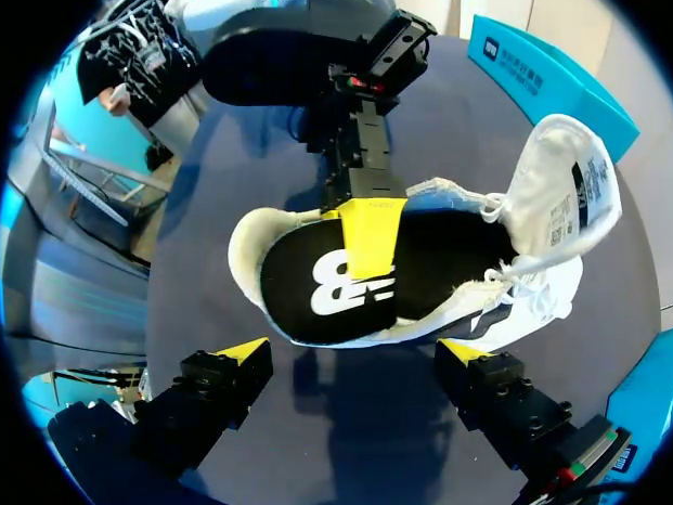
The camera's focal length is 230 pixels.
### What's the distance to the shoe @ (539,302) from the camera position?
11.5 cm

### Checking: how far is the point at (450,149) from my camera right now?
23.8 cm

### Along the viewing direction, how far away is the point at (231,297)?
22.0 cm

### Find the depth of the point at (333,404).
16.8 cm

### I want to know how far the point at (231,297) is from the point at (203,301).
4.3 cm

